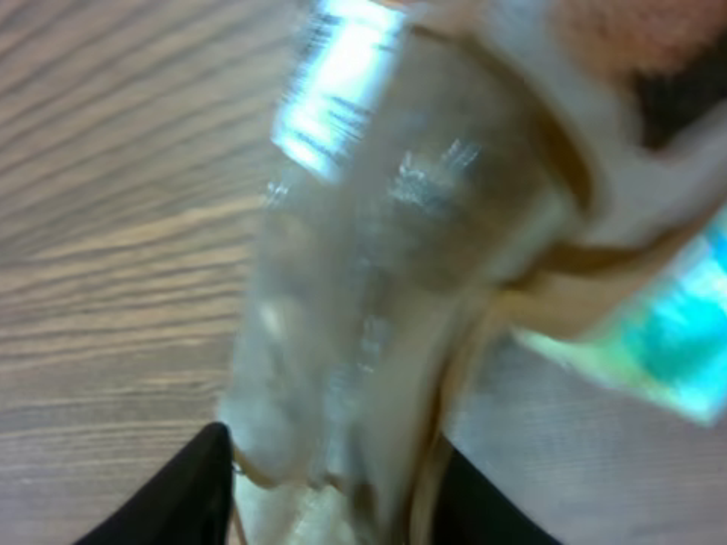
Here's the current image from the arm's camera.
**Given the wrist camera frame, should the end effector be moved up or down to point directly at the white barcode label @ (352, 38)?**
up

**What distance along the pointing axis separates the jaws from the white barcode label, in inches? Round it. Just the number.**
4

